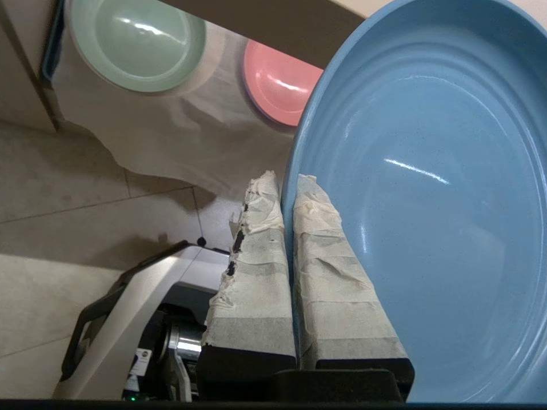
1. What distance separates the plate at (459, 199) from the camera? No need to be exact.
18 centimeters
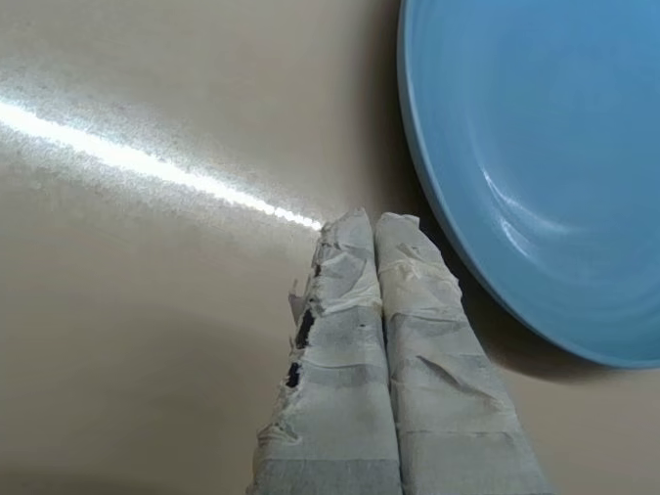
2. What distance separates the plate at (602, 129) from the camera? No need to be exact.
25 centimeters
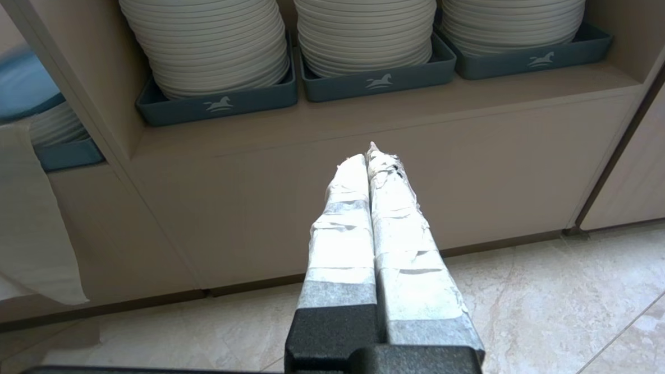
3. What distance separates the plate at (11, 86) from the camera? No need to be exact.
55 centimeters
